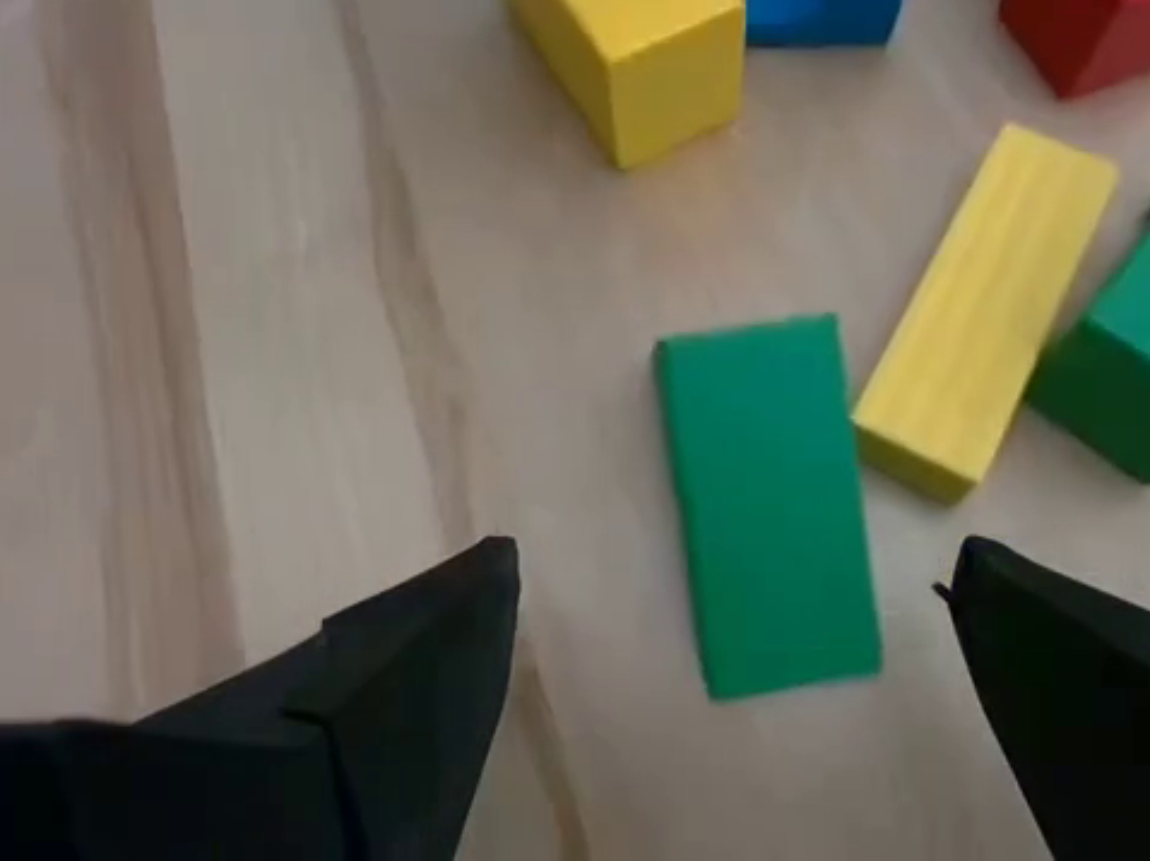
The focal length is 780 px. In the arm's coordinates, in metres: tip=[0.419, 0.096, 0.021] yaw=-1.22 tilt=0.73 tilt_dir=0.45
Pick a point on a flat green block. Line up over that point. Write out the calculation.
Flat green block: pixel (768, 499)
Spot straight below the gripper: (751, 586)
Gap right in the picture ≈ 0.003 m
Gap up in the picture ≈ 0.014 m
Picture right, in the arm's axes = (cos(yaw), sin(yaw)) = (cos(-1.22), sin(-1.22)) = (0.344, -0.939)
Picture up, in the arm's axes = (-sin(yaw), cos(yaw)) = (0.939, 0.344)
Move = gap right × picture right + gap up × picture up = 0.003 × (0.344, -0.939) + 0.014 × (0.939, 0.344) = (0.014, 0.002) m
New position = tip + move = (0.419, 0.096) + (0.014, 0.002) = (0.433, 0.098) m
Distance to move = √(0.014² + 0.002²) = 0.014 m
Already lined up (within 0.02 m)? 0.014 < 0.02, so yes
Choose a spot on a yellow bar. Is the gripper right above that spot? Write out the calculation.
Yellow bar: pixel (985, 309)
Spot straight below the gripper: (751, 586)
Gap right in the picture ≈ 0.044 m
Gap up in the picture ≈ 0.049 m
Picture right, in the arm's axes = (cos(yaw), sin(yaw)) = (cos(-1.22), sin(-1.22)) = (0.344, -0.939)
Picture up, in the arm's axes = (-sin(yaw), cos(yaw)) = (0.939, 0.344)
Move = gap right × picture right + gap up × picture up = 0.044 × (0.344, -0.939) + 0.049 × (0.939, 0.344) = (0.061, -0.024) m
New position = tip + move = (0.419, 0.096) + (0.061, -0.024) = (0.480, 0.072) m
Distance to move = √(0.061² + (-0.024)²) = 0.066 m
Lined up (within 0.02 m)? 0.066 ≥ 0.02, so no
